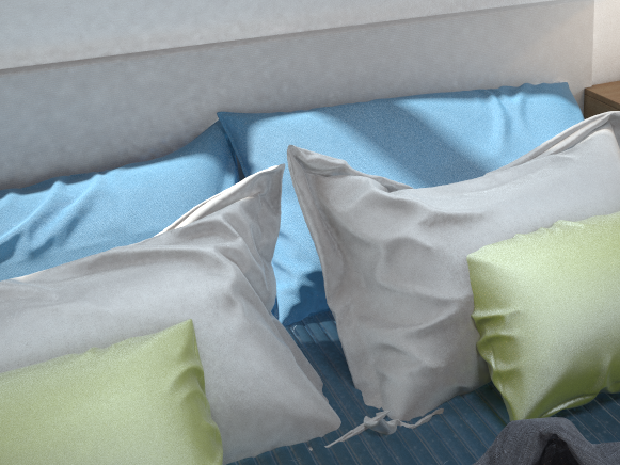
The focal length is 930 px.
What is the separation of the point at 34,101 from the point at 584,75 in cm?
131

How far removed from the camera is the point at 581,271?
5.05 ft

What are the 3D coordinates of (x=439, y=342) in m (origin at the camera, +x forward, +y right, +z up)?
(1.56, 0.21, -0.17)

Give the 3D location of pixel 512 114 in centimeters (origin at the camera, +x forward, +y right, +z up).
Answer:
(205, 45, 25)

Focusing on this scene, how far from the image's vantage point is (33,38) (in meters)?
1.83

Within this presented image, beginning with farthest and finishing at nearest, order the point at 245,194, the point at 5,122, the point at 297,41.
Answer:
the point at 297,41 → the point at 5,122 → the point at 245,194

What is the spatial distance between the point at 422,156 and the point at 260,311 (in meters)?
0.54

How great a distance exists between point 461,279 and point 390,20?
74cm

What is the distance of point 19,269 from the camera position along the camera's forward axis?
1649 mm

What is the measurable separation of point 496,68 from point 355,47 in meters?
0.38

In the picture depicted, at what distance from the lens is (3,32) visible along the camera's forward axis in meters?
1.81

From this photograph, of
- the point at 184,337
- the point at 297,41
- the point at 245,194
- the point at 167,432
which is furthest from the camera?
the point at 297,41

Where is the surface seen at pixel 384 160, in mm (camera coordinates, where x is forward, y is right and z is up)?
(1915, 151, 143)

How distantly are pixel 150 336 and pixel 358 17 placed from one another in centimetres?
92

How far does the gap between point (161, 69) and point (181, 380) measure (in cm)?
74

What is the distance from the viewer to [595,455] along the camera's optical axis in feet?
3.67

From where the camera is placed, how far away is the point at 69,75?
1850 millimetres

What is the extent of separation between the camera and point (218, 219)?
1618 millimetres

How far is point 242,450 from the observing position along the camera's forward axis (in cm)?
149

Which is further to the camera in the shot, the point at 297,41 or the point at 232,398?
the point at 297,41

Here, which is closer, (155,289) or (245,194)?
(155,289)

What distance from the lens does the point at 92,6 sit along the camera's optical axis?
1.84m
